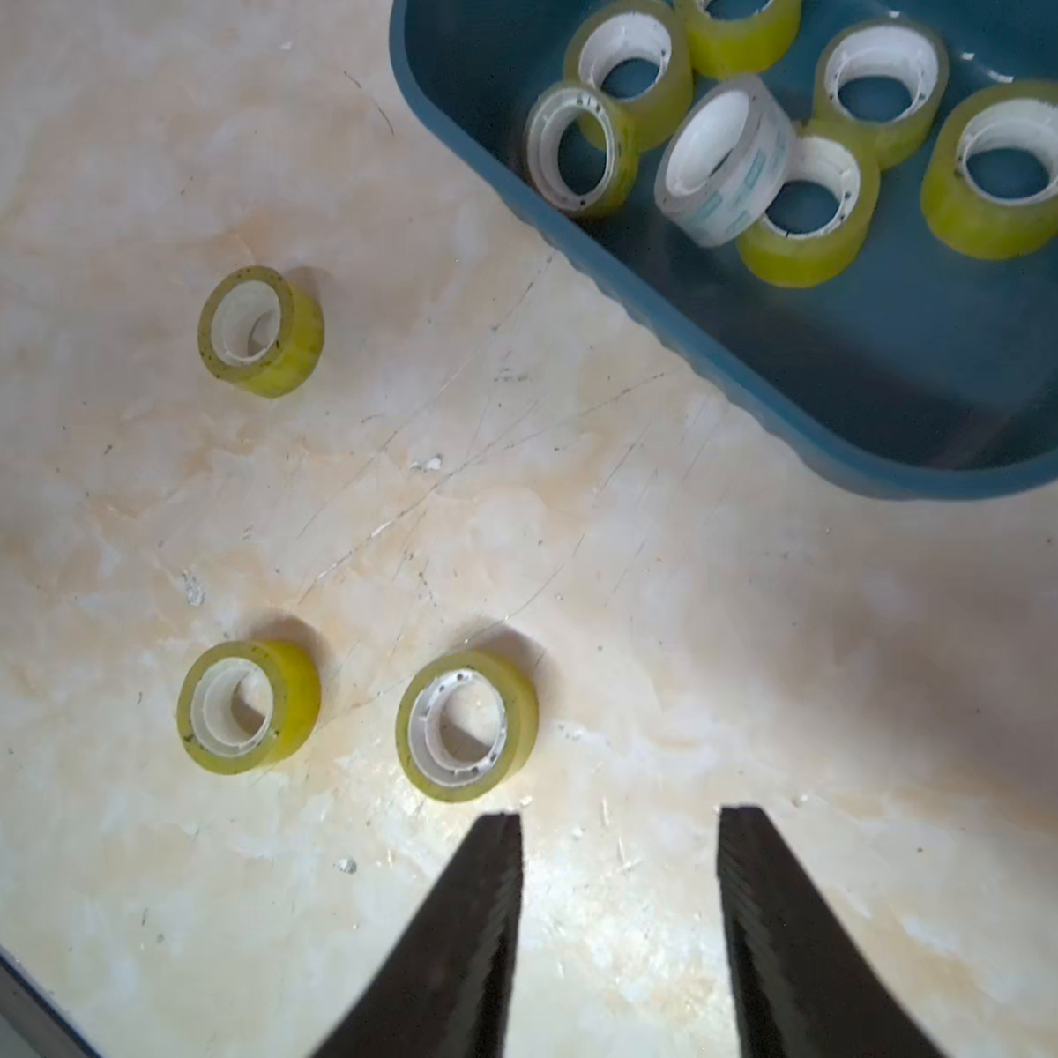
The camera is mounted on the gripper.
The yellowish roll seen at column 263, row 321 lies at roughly 27.0 centimeters from the camera.
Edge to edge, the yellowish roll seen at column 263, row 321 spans 5.3 centimeters.
